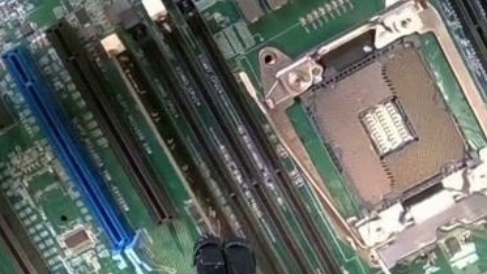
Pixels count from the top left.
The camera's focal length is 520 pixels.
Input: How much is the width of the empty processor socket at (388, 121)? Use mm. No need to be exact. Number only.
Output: 49
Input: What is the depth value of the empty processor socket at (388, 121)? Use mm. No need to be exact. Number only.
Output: 207
